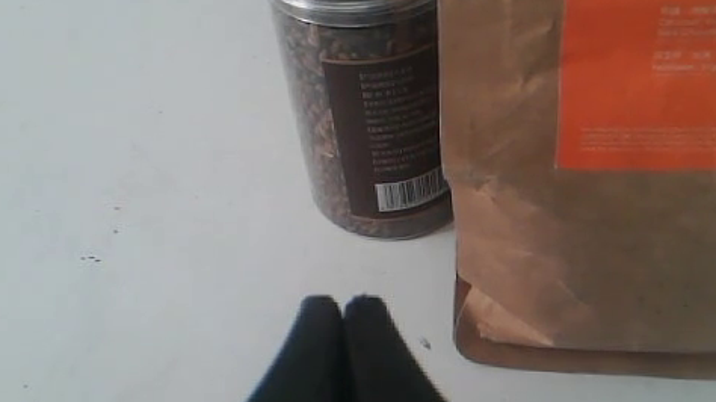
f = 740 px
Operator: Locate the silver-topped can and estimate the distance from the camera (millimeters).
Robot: x=355, y=64, 243 millimetres
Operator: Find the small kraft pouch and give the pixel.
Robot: x=621, y=97
